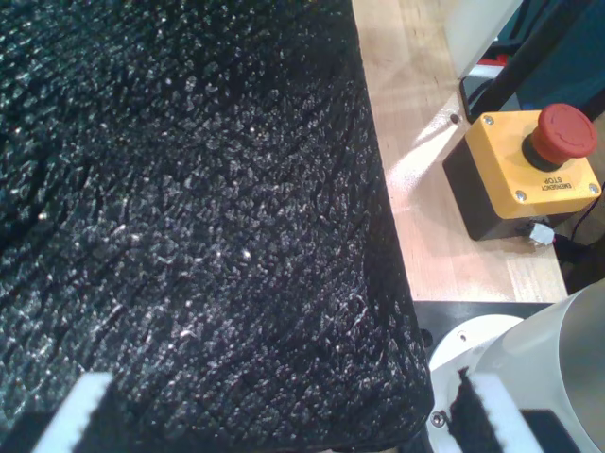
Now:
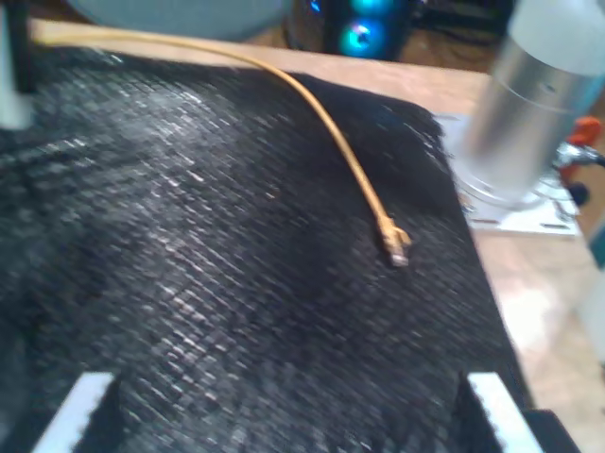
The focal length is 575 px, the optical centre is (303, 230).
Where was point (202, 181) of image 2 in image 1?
out of view
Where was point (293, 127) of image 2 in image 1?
out of view
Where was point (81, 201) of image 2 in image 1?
out of view
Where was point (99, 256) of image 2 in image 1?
out of view
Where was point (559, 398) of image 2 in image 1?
[408, 105]
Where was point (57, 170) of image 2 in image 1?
out of view
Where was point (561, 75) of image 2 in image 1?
out of view
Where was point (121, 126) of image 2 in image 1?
out of view
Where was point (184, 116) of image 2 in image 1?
out of view
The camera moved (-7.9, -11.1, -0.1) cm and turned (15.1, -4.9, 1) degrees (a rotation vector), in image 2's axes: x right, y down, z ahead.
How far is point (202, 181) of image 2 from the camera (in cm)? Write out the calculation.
Match in image 1: out of view, so can't triangulate
Depth by eye ≈ 44.3 cm
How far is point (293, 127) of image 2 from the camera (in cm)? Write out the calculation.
Match in image 1: out of view, so can't triangulate
Depth by eye ≈ 51.1 cm
